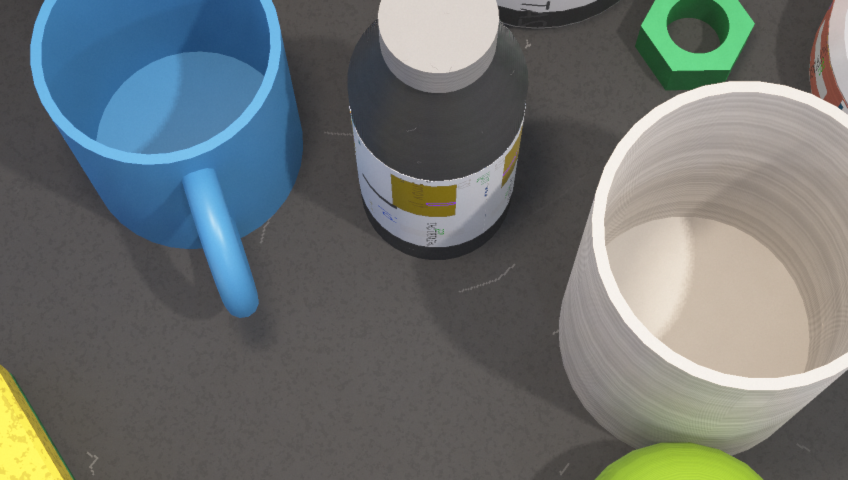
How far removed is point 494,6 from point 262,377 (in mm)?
163

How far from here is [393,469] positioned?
1.634 feet

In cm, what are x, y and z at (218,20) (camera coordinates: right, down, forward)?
(-6.5, -6.9, 50.7)

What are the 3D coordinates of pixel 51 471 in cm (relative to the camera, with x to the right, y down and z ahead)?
(-10.8, 6.7, 46.6)

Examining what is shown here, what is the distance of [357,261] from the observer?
518 millimetres

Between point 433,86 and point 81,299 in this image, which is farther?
point 81,299

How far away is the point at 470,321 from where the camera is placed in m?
0.51

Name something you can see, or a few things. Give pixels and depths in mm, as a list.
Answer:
- bottle [437,123]: 418 mm

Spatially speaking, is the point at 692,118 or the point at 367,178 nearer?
the point at 692,118

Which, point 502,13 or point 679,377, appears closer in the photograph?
point 679,377

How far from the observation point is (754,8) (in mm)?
543

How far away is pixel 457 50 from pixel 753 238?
0.16 meters

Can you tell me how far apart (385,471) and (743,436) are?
11.1 cm

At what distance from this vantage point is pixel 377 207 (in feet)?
1.61

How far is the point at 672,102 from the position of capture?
415 millimetres

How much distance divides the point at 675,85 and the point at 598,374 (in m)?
0.12

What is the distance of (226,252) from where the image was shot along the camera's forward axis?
0.45 meters

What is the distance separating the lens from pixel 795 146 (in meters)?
0.44
